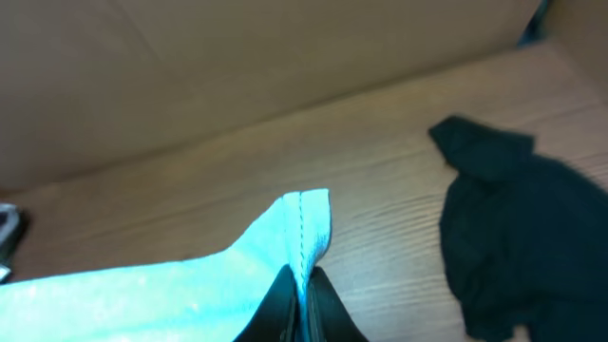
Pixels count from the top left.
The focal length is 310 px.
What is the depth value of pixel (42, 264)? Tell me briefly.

Somewhere near 62.3 centimetres.

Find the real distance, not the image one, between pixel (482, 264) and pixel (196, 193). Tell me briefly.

Just about 51.0 centimetres.

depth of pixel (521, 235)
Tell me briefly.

Estimated at 43.7 centimetres.

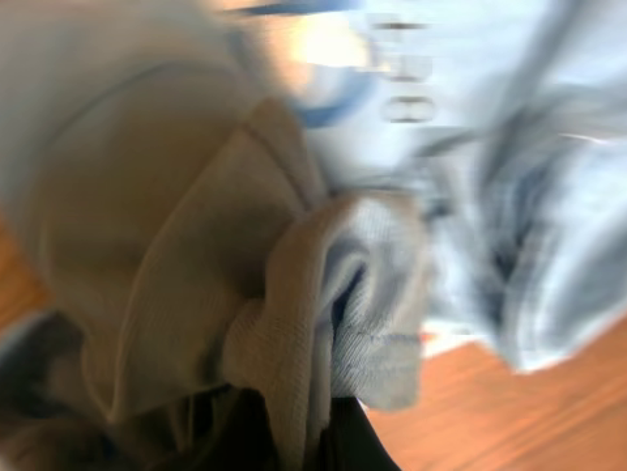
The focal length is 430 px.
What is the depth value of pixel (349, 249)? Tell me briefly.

Somewhere near 9.8 centimetres.

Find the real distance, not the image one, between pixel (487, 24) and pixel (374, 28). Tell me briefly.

Just about 5.0 centimetres.

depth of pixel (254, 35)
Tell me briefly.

Estimated at 17.4 centimetres.

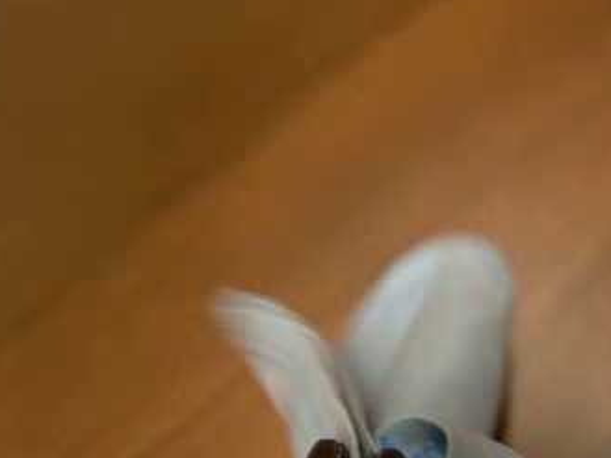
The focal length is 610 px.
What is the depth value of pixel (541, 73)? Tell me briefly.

Somewhere near 45.0 centimetres.

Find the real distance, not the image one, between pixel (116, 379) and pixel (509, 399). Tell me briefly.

Just about 30.2 centimetres.

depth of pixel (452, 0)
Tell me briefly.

Estimated at 49.7 centimetres.

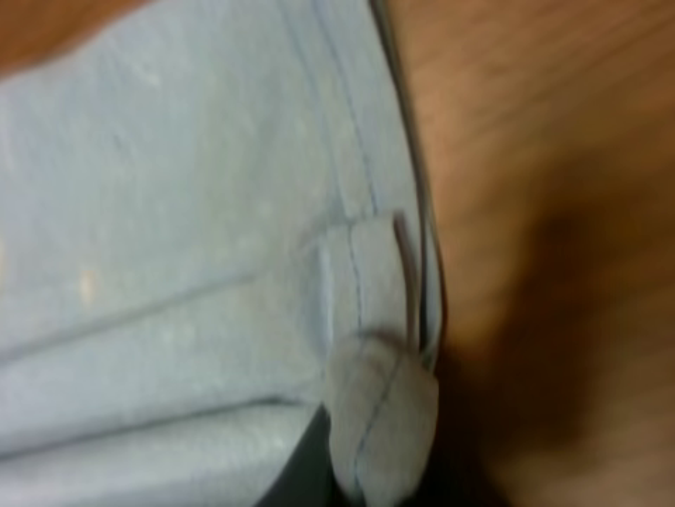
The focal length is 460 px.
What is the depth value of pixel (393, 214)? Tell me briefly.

Somewhere near 9.3 centimetres.

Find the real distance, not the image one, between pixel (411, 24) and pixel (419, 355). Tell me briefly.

Just about 6.9 centimetres.

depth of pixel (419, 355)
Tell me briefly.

Estimated at 9.6 centimetres.

